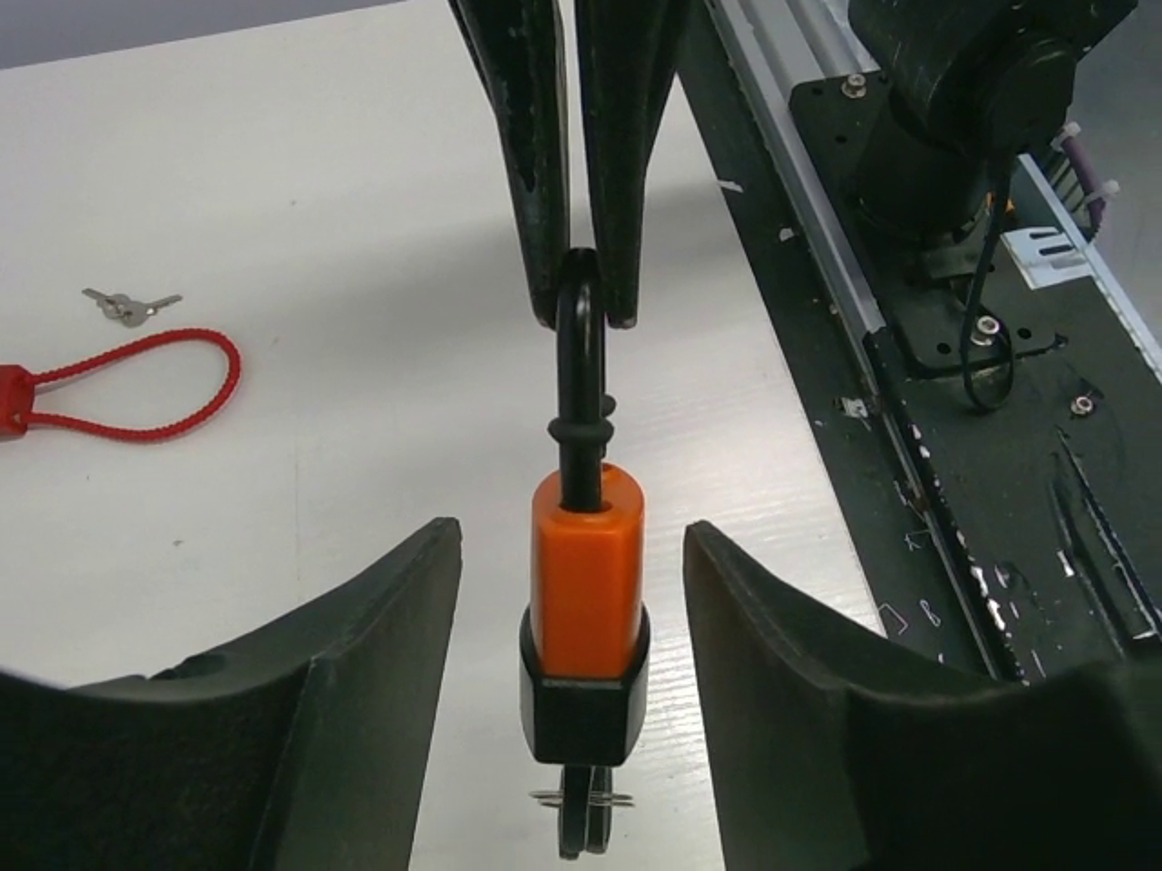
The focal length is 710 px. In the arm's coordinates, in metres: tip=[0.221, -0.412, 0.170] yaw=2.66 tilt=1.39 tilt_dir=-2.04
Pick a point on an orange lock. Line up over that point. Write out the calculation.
Orange lock: pixel (587, 554)
Going straight down, the gripper lands at: (567, 534)
Gap right in the picture ≈ 0.006 m
Gap up in the picture ≈ -0.017 m
Picture right, in the arm's axes = (cos(yaw), sin(yaw)) = (cos(2.66), sin(2.66)) = (-0.886, 0.463)
Picture up, in the arm's axes = (-sin(yaw), cos(yaw)) = (-0.463, -0.886)
Move = gap right × picture right + gap up × picture up = 0.006 × (-0.886, 0.463) + (-0.017) × (-0.463, -0.886) = (0.003, 0.018) m
New position = tip + move = (0.221, -0.412) + (0.003, 0.018) = (0.224, -0.394) m
Length of the move = √(0.003² + 0.018²) = 0.018 m
Lined up to begin with (within 0.02 m)? 0.018 < 0.02, so yes
